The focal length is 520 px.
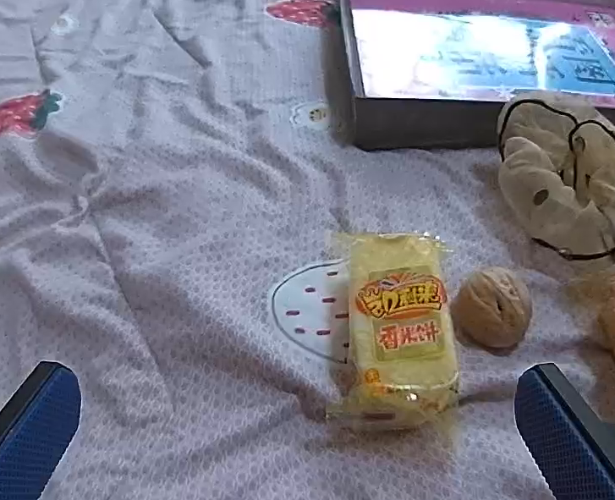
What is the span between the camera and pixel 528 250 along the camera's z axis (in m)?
0.25

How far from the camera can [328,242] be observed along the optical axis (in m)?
0.26

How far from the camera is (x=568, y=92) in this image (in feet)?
1.12

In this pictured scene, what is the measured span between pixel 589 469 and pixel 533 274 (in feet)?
0.57

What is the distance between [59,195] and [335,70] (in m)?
0.21

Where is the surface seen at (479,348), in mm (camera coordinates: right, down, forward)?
(74, 43, 215)

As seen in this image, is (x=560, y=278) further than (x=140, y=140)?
No

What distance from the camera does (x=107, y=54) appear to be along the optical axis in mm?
379

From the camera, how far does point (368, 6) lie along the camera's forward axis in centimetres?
42.3

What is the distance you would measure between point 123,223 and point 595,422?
9.19 inches

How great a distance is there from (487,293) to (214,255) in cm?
12.5

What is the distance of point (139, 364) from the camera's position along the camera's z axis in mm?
209

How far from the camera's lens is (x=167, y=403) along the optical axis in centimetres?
19.7

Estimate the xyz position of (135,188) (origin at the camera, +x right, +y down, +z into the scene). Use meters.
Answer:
(-0.094, -0.033, 0.274)

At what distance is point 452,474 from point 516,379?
49 millimetres

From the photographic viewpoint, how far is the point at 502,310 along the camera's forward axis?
0.677 ft

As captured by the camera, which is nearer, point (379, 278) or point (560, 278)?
point (379, 278)

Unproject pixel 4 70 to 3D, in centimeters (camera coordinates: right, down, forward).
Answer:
(-25.4, -14.6, 36.6)

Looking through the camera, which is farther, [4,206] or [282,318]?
[4,206]

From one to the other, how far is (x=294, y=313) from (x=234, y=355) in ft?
0.11

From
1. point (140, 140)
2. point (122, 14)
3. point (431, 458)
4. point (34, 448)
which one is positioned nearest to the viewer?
point (34, 448)

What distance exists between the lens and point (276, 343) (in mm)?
214

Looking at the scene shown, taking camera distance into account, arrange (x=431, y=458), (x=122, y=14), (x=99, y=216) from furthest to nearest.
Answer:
(x=122, y=14) > (x=99, y=216) > (x=431, y=458)
